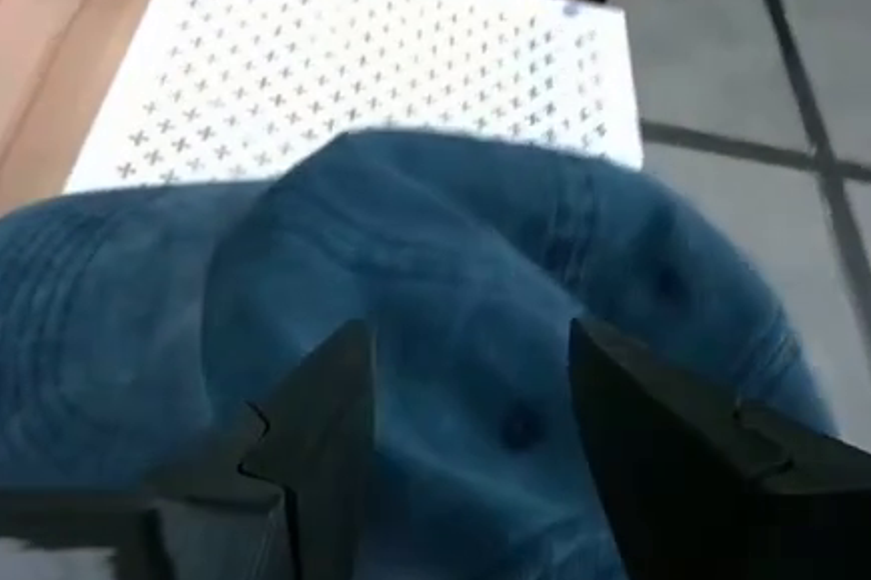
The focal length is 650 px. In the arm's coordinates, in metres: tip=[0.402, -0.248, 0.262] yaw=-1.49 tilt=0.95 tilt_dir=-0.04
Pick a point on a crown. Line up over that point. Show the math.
Crown: at (469, 347)
Going straight down, the gripper lands at: (359, 562)
Error right in the image ≈ 0.011 m
Error up in the image ≈ 0.026 m
Image right, in the arm's axes = (cos(yaw), sin(yaw)) = (cos(-1.49), sin(-1.49)) = (0.081, -0.997)
Image up, in the arm's axes = (-sin(yaw), cos(yaw)) = (0.997, 0.081)
Move = error right * image right + error up * image up = 0.011 * (0.081, -0.997) + 0.026 * (0.997, 0.081) = (0.027, -0.009) m
New position = tip + move = (0.402, -0.248) + (0.027, -0.009) = (0.429, -0.257) m
Distance to move = sqrt(0.027^2 + (-0.009)^2) = 0.028 m
Lined up already (within 0.02 m)? 0.028 >= 0.02, so no
